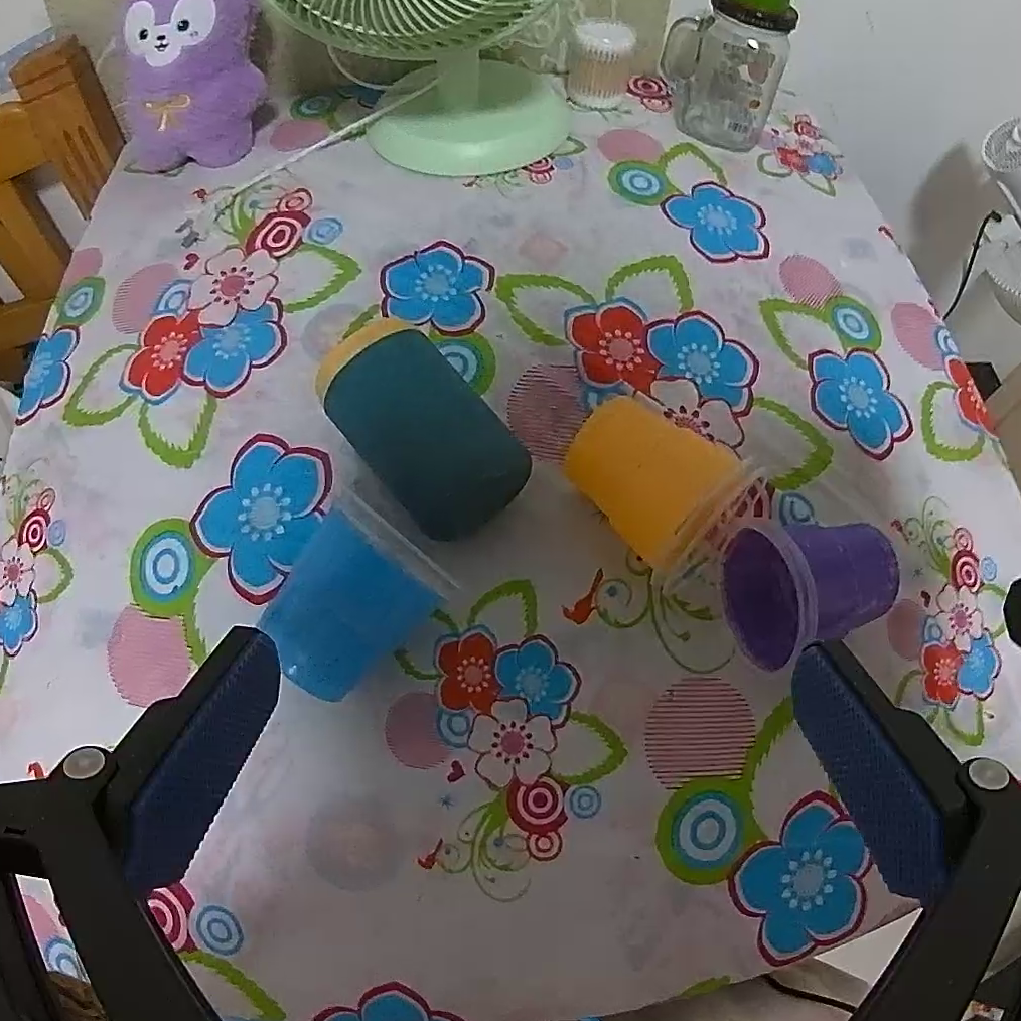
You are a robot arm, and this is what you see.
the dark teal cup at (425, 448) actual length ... 11.8 cm
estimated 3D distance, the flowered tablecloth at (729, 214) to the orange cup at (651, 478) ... 28.3 cm
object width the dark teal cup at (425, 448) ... 6.5 cm
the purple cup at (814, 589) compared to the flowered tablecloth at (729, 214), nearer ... the purple cup
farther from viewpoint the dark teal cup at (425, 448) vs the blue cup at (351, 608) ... the dark teal cup
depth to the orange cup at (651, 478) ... 27.3 cm
